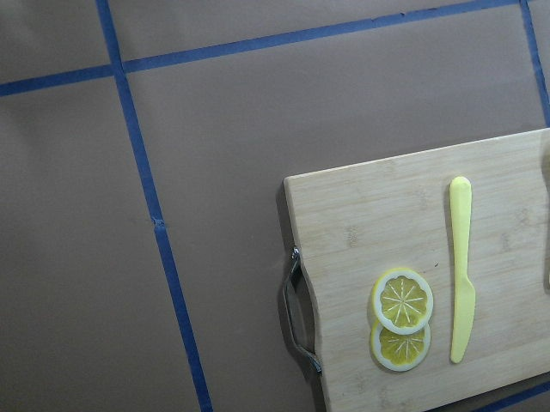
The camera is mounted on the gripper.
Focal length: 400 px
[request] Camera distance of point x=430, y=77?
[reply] 39.0 centimeters
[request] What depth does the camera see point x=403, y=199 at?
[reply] 37.1 centimeters
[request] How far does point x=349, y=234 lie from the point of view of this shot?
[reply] 36.3 centimeters
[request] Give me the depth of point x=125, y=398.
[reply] 34.6 centimeters
